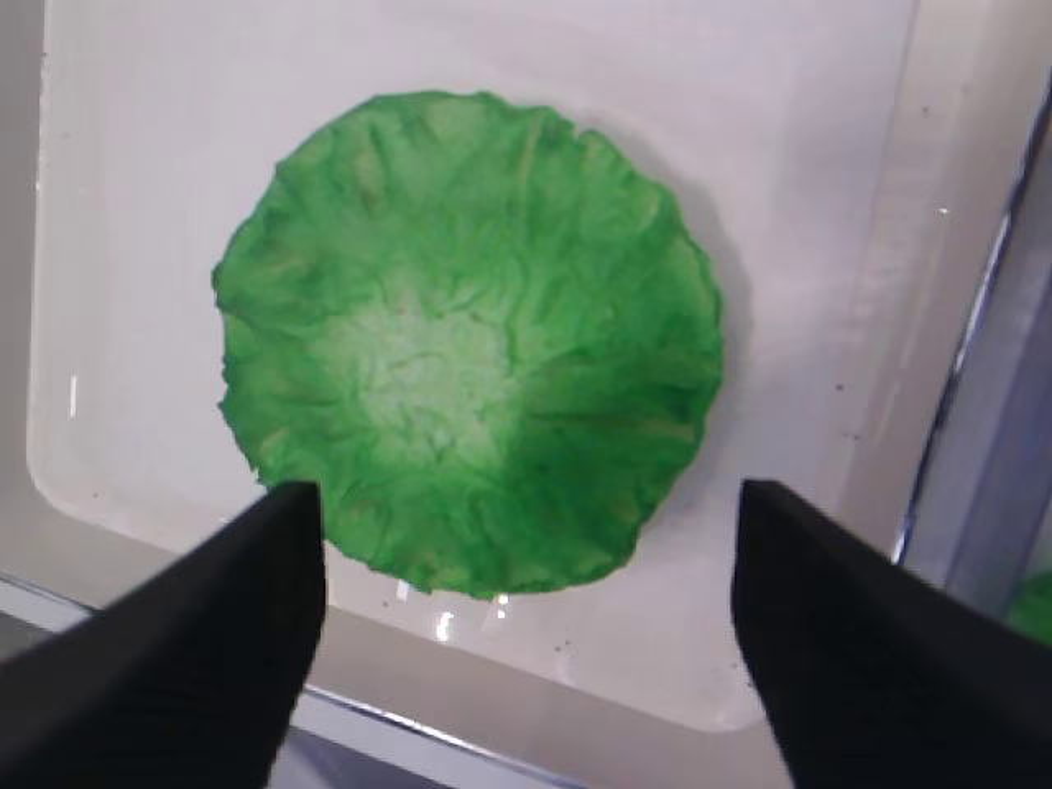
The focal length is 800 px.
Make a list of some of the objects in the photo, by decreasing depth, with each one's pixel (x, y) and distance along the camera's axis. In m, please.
- green lettuce leaf: [489, 341], 0.186 m
- white plastic tray: [844, 168], 0.174 m

